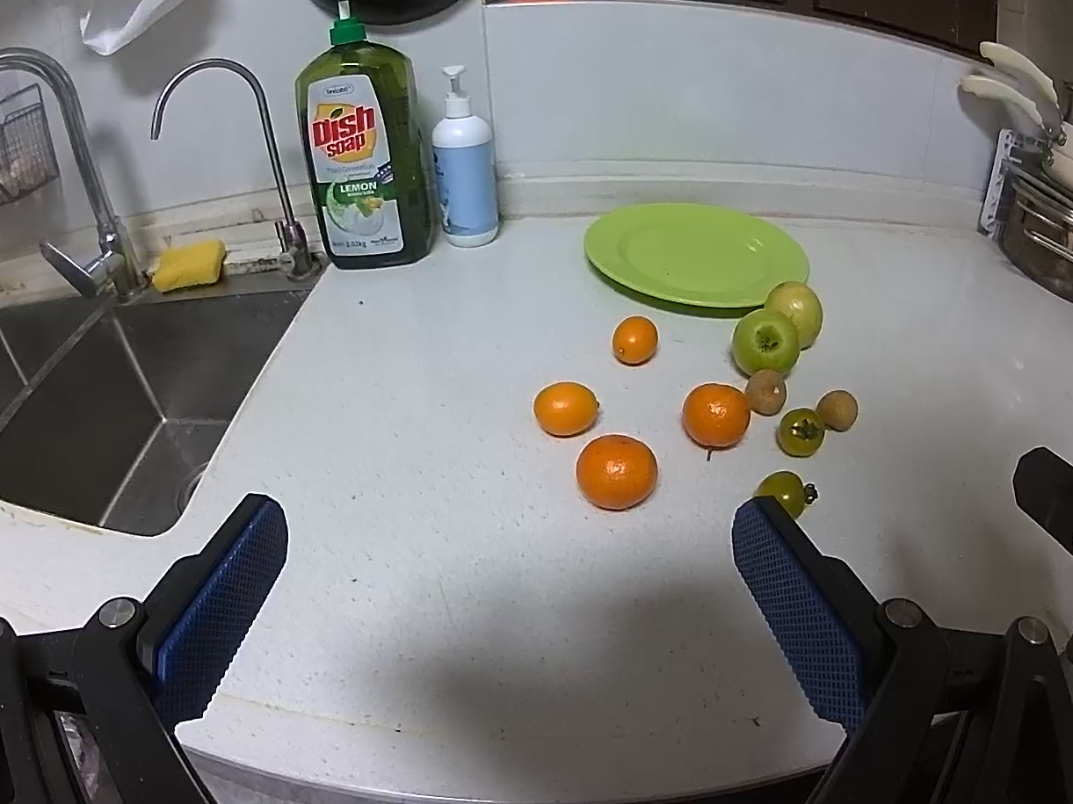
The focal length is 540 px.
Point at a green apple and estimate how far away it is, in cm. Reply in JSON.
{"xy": [764, 339], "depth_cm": 34.0}
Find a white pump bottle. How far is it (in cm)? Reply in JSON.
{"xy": [464, 171], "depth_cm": 51.3}
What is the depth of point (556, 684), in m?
0.204
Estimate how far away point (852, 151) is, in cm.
55.8
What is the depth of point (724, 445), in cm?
30.0
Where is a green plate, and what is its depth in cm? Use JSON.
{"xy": [694, 256], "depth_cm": 51.1}
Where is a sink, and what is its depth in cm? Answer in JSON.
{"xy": [51, 398], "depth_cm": 47.0}
